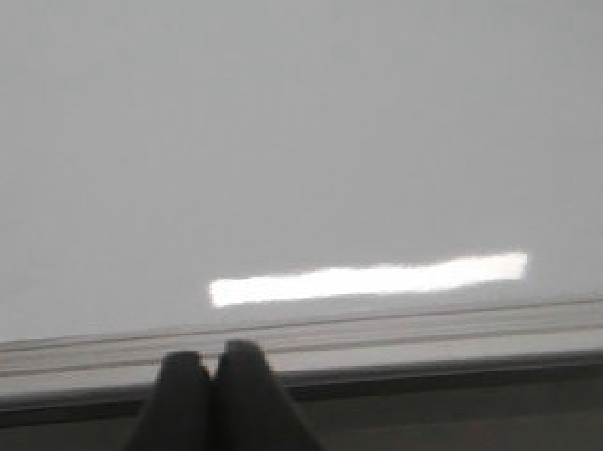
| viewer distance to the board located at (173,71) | 0.305 m |
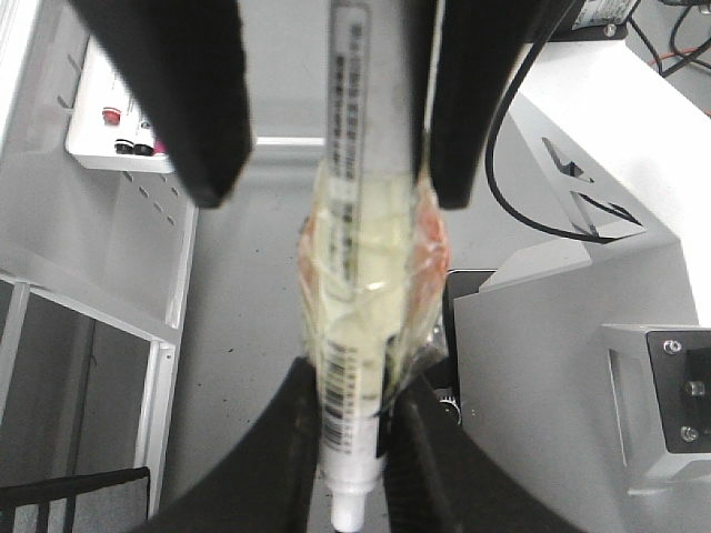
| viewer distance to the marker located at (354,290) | 0.088 m |
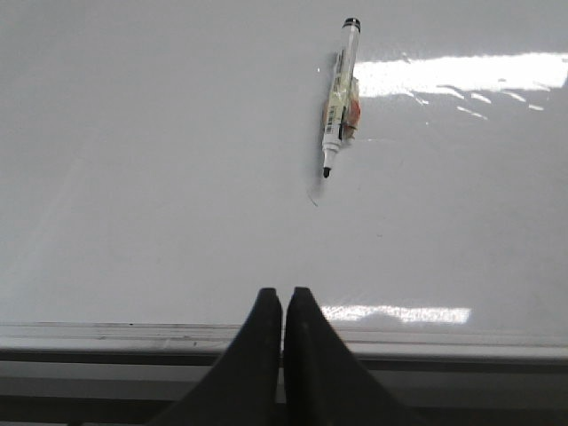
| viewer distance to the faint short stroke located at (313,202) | 0.345 m |
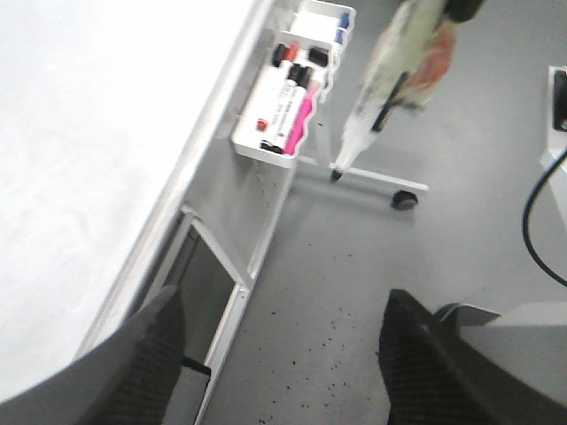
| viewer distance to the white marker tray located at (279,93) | 0.575 m |
